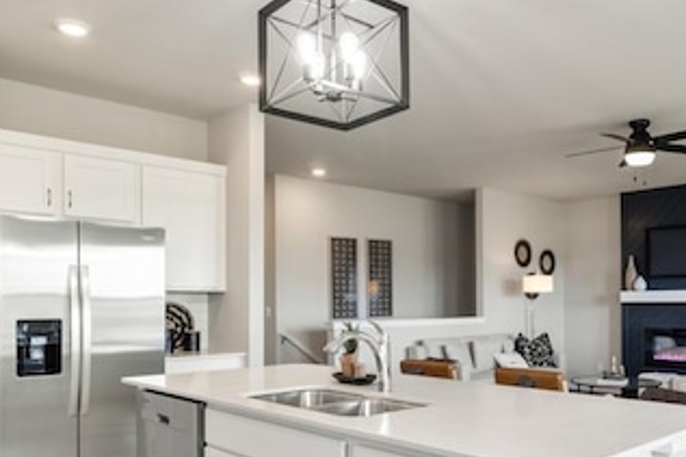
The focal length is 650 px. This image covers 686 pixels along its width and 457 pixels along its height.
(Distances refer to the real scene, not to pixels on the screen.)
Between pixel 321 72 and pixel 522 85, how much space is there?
241 cm

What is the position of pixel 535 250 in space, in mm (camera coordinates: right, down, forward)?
(2602, 293, 8440)

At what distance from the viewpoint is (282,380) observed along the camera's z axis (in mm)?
2917

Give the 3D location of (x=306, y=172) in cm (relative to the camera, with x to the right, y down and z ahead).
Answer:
(-35, -58, 731)

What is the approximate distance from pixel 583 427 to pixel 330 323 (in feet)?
18.3

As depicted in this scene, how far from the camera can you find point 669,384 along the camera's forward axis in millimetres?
4389

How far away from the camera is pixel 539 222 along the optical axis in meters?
8.57

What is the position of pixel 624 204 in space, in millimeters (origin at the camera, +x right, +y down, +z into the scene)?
(3653, -312, 8054)

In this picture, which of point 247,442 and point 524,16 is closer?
point 247,442

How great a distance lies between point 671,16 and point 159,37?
2.65 meters

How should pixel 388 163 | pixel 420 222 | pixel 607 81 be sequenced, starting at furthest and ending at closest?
pixel 420 222 > pixel 388 163 > pixel 607 81

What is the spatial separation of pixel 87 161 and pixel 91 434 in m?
1.68

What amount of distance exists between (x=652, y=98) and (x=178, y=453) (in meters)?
3.79

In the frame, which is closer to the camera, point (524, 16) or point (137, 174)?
point (524, 16)

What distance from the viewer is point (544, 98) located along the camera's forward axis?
452 centimetres

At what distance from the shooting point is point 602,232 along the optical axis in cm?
841

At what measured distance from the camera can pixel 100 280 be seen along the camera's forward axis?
3.98 metres

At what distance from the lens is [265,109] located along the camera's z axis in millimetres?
2504

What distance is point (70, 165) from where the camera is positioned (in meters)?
4.31

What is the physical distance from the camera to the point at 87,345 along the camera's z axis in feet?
12.7

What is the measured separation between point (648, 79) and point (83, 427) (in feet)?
13.2

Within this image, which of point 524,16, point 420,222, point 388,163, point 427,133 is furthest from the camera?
point 420,222
